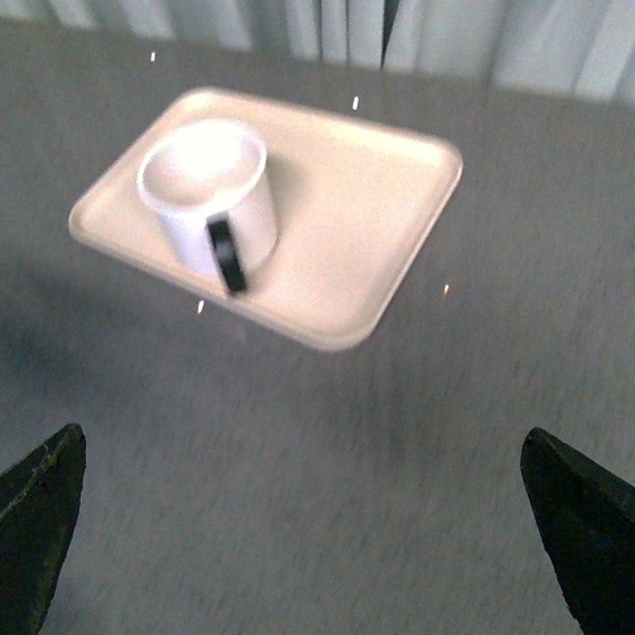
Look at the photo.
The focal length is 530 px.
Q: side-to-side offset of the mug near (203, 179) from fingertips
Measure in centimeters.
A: 5.6cm left or so.
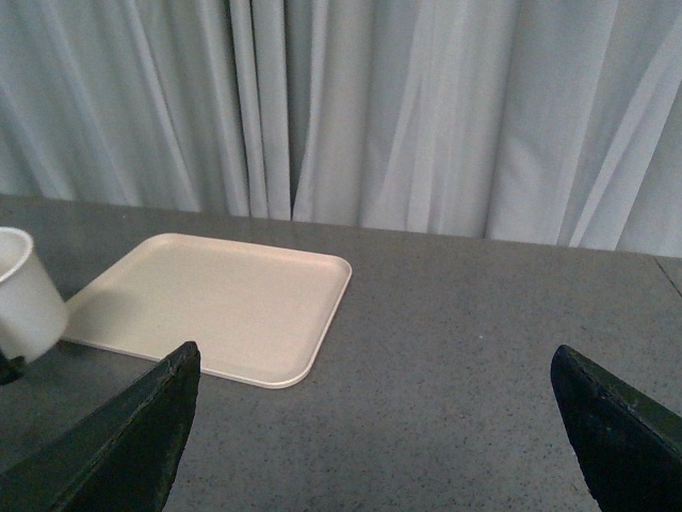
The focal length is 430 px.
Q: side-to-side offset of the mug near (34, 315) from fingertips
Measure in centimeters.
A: 24.9cm left or so.
